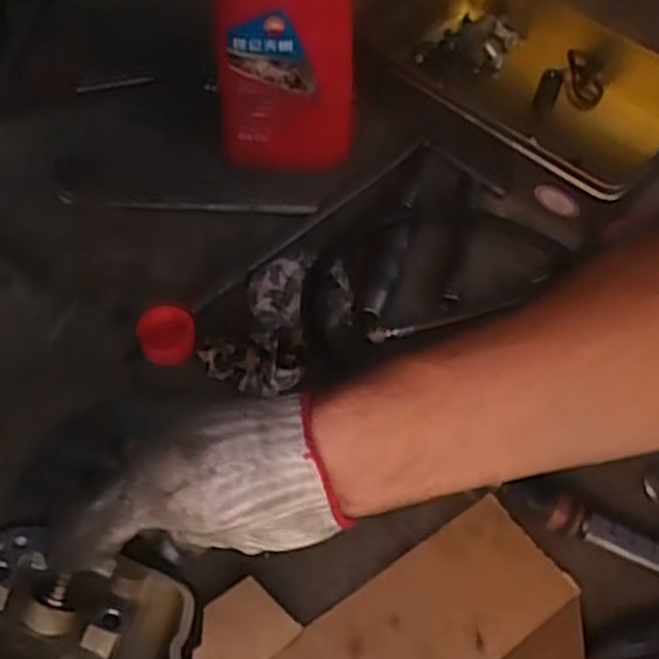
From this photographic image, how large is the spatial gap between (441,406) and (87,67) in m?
0.734

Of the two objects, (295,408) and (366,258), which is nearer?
(295,408)

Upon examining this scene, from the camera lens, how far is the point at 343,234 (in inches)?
28.89

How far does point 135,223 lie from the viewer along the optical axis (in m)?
0.768

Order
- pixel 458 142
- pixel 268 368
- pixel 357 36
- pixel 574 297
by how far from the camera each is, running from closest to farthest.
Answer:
pixel 574 297, pixel 268 368, pixel 458 142, pixel 357 36

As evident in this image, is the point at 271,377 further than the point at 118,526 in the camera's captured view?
Yes

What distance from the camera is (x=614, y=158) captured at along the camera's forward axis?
99.9 centimetres

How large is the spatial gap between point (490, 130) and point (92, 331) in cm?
41.8

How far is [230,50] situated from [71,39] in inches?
10.80

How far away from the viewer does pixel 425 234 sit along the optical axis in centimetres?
73.8

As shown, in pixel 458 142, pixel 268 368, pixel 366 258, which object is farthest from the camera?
pixel 458 142

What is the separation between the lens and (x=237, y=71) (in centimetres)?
71.7

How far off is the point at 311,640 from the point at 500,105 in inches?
24.33

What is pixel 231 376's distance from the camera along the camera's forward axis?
63.4cm

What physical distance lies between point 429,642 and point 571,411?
0.849 ft

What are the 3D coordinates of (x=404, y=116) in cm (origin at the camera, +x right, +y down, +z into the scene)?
(7.6, -21.7, 82.9)

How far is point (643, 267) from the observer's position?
35.1 cm

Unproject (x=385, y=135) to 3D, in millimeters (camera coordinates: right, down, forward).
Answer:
(58, -200, 844)

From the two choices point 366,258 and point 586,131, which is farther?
point 586,131

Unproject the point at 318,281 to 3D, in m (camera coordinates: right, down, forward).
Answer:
(-0.010, -0.042, 0.709)

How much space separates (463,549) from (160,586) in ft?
0.859

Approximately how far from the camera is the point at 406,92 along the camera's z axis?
830 millimetres

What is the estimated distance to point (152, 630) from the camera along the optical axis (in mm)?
368
